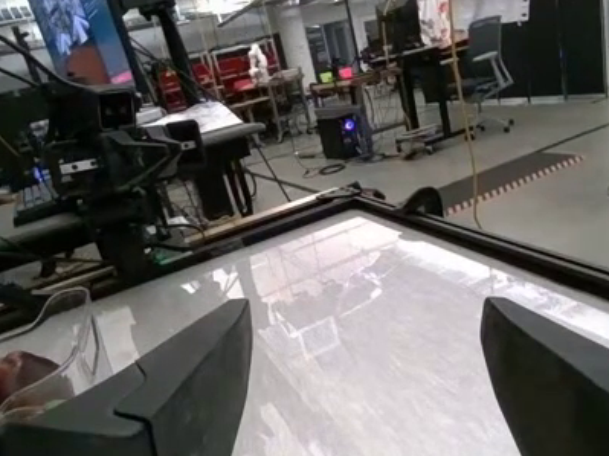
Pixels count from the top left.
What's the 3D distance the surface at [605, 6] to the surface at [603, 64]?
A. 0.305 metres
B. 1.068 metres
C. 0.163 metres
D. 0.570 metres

D

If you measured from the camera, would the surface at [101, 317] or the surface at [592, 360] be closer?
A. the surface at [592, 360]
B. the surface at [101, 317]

A

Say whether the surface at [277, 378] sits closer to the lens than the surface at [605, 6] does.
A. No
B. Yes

B

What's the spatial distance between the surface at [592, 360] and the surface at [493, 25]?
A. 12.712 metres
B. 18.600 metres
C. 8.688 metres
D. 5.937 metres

D

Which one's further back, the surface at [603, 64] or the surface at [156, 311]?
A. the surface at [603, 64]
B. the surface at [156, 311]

A

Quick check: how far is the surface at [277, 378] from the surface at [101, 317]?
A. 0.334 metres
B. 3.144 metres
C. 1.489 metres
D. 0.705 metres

A

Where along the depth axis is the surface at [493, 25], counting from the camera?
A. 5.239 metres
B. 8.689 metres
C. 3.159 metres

A

